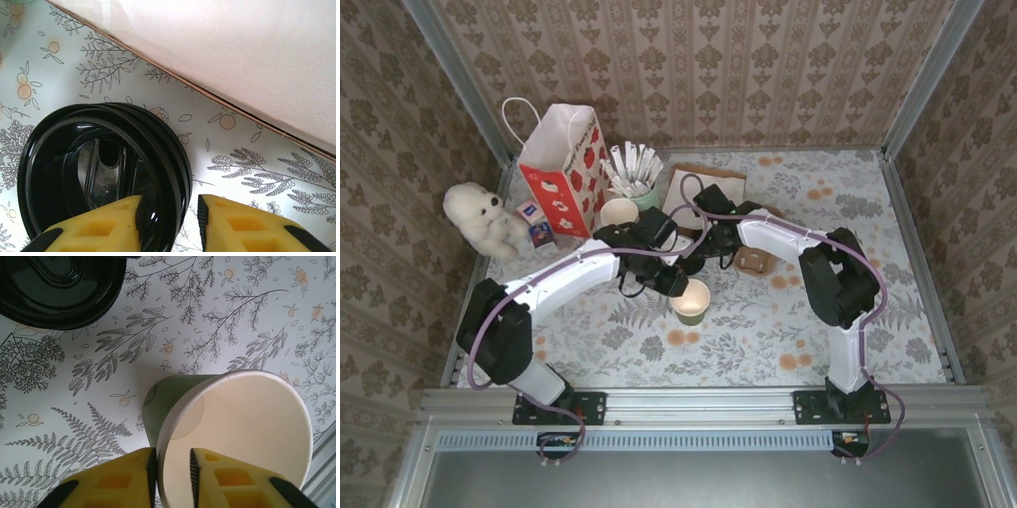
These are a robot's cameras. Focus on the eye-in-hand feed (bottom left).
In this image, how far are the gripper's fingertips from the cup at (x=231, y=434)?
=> approx. 78 mm
